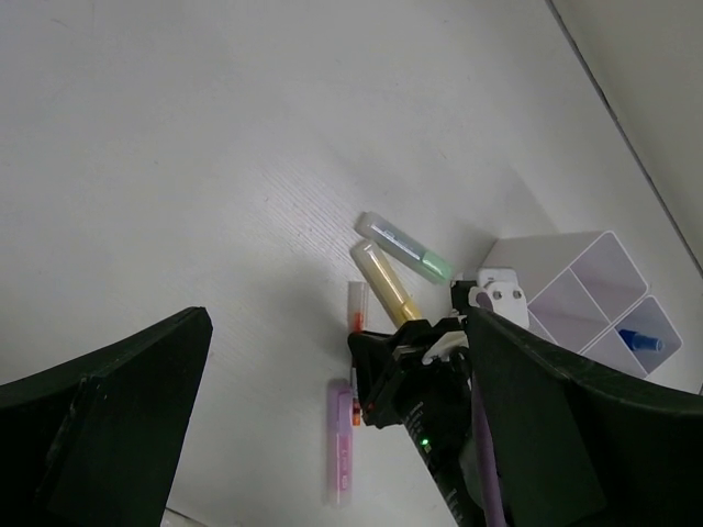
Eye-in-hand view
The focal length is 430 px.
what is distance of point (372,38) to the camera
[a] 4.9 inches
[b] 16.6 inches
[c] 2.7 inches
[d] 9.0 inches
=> b
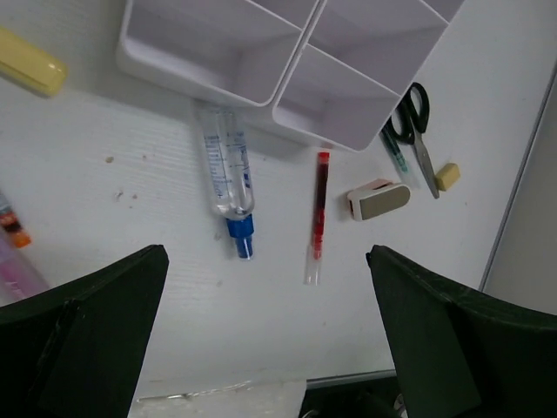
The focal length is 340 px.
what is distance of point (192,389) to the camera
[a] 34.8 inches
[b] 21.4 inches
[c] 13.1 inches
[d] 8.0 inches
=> c
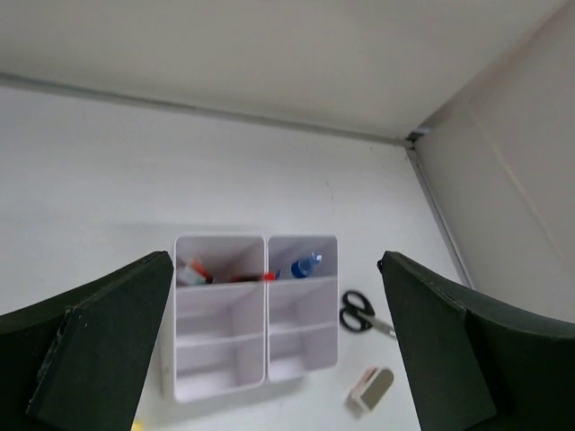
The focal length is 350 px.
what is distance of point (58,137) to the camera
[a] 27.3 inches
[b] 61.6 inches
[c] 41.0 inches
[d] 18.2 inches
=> d
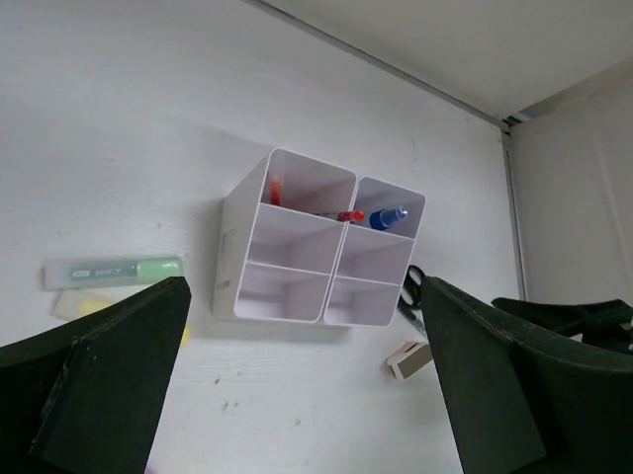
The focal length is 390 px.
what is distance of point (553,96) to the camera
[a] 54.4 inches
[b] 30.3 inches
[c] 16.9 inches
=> b
